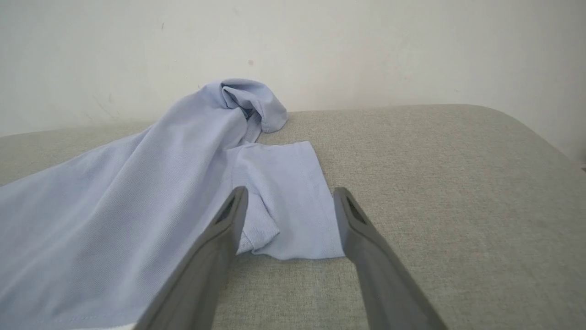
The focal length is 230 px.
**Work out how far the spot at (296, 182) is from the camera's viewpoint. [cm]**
Looks like 22.8 centimeters.

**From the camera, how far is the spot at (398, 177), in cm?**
I'd estimate 23.3 centimeters.

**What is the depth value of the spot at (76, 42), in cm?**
Somewhere near 44.3 centimeters.

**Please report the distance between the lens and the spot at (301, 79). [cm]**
Depth: 48.5 centimeters.

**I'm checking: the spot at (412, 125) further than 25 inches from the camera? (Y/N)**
N

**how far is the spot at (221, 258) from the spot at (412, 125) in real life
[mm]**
roughly 322 millimeters

